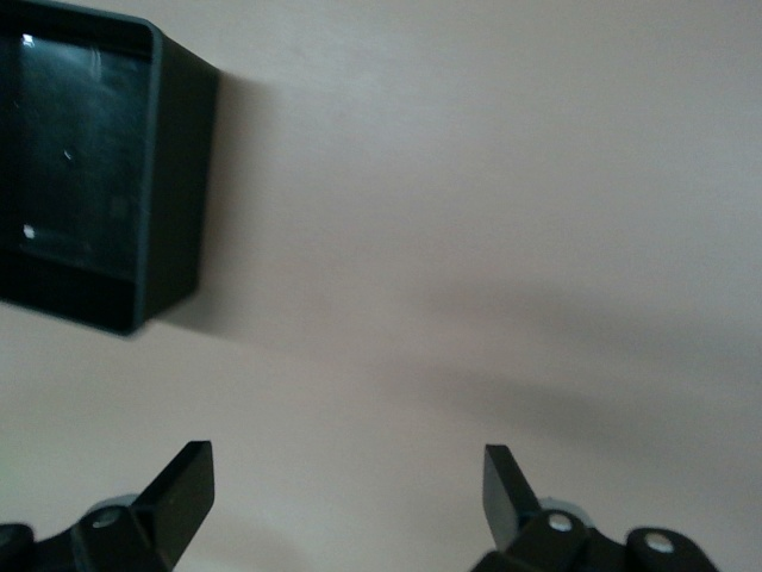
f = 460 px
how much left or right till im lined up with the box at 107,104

left: 250mm

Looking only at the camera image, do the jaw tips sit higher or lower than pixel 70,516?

higher

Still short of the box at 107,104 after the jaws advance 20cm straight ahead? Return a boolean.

true

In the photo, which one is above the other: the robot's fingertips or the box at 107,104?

the box at 107,104

